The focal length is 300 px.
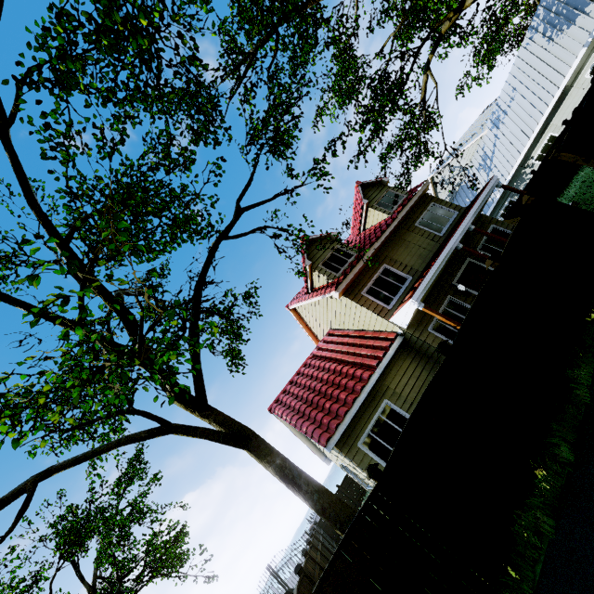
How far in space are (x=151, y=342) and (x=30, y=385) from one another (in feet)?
7.65

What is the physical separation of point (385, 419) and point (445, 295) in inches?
222

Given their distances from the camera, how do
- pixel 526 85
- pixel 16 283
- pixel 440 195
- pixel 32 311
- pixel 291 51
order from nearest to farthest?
pixel 32 311, pixel 291 51, pixel 16 283, pixel 526 85, pixel 440 195

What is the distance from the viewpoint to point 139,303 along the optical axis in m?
7.94

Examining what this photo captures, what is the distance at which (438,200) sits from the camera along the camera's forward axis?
1556 cm

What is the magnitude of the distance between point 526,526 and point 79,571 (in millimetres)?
23730

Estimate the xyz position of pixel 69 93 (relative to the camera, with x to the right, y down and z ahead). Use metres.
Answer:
(-5.52, -4.94, 7.20)

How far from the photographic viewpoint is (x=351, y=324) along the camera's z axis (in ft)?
47.0

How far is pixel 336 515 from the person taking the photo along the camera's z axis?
692 centimetres

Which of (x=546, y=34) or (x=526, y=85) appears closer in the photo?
(x=546, y=34)

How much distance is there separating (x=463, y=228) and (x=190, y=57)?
429 inches

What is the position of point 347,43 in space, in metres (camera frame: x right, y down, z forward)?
(2.49, -12.49, 14.61)

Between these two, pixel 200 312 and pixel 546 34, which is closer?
pixel 200 312

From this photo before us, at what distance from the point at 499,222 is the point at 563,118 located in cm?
1015

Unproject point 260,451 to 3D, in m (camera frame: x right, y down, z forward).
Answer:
(-0.99, 4.16, 7.99)

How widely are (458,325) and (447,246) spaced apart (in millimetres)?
3286

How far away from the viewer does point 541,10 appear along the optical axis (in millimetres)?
17312

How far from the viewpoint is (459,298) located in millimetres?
12312

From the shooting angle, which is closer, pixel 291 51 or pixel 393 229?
pixel 291 51

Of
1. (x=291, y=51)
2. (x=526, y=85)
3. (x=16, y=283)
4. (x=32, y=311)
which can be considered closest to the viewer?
(x=32, y=311)

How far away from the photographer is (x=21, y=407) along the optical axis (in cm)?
511

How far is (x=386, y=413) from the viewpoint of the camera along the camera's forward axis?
1101 centimetres

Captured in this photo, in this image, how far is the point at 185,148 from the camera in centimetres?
842
